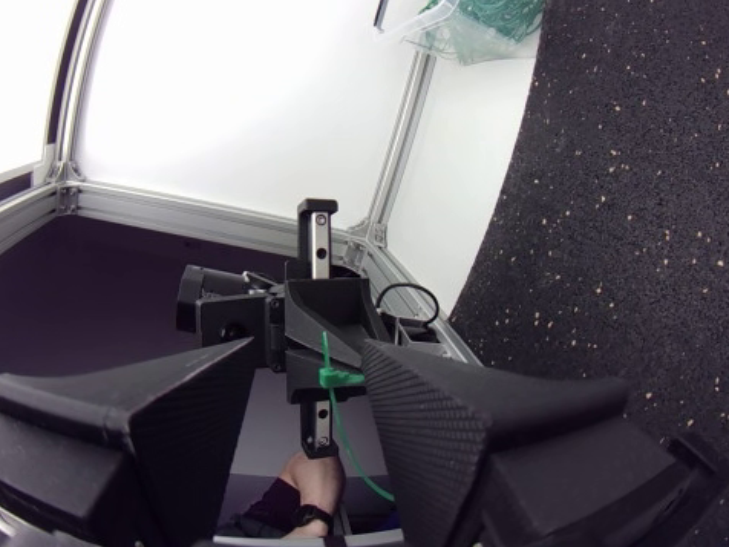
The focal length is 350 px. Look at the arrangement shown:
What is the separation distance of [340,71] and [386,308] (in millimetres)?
512

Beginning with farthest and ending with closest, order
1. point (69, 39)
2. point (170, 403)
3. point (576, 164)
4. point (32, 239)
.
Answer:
point (32, 239) → point (69, 39) → point (576, 164) → point (170, 403)

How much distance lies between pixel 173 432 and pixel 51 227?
9.352 feet

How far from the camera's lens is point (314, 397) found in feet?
0.61

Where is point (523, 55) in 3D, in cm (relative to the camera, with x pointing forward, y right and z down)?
(40.7, 25.0, -31.4)

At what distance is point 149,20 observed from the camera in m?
0.49

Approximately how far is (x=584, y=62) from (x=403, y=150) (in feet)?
1.59

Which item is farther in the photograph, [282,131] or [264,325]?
[282,131]

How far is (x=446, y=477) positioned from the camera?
0.07 m

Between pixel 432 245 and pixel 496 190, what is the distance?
17.5 centimetres

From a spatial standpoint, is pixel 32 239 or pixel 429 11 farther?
pixel 32 239

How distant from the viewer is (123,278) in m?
1.82

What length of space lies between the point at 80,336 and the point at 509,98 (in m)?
1.93

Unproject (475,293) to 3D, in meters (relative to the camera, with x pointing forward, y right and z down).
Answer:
(0.469, 0.155, 0.028)

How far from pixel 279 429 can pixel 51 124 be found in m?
1.49

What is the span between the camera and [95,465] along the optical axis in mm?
38

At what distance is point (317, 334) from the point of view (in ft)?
0.52

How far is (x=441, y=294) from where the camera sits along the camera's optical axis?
563 millimetres

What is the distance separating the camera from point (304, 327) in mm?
167

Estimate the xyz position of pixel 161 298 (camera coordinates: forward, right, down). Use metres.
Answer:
(1.852, -1.218, 0.163)

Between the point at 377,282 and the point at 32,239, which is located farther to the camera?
the point at 32,239

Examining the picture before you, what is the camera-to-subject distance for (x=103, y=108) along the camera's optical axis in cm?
53.7

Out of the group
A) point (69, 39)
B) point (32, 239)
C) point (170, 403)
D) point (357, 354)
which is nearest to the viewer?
point (170, 403)
